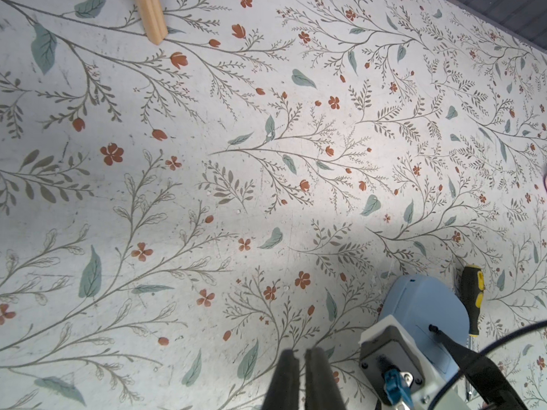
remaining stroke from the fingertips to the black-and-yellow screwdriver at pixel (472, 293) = 18.7 cm
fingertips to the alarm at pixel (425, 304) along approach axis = 13.0 cm
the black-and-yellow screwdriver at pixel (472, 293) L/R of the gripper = right
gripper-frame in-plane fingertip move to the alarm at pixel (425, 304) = 12.7 cm to the right / 10.2 cm down
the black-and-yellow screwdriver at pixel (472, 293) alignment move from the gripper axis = 22.1 cm to the right / 14.0 cm down
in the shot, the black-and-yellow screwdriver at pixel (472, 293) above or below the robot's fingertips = above
